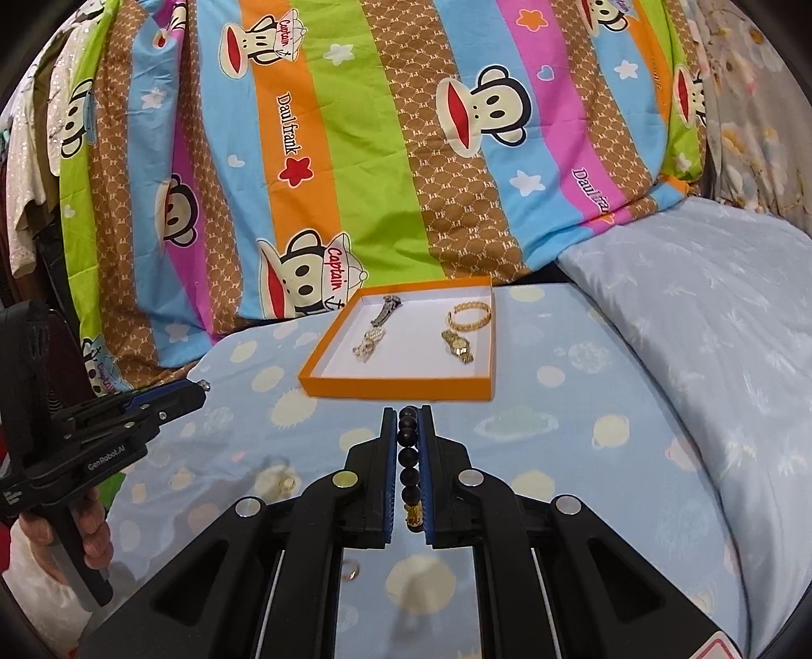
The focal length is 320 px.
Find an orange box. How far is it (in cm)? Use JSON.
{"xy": [412, 364], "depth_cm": 35.8}
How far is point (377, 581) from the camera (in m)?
0.17
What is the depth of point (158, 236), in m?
0.49
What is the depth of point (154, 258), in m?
0.50
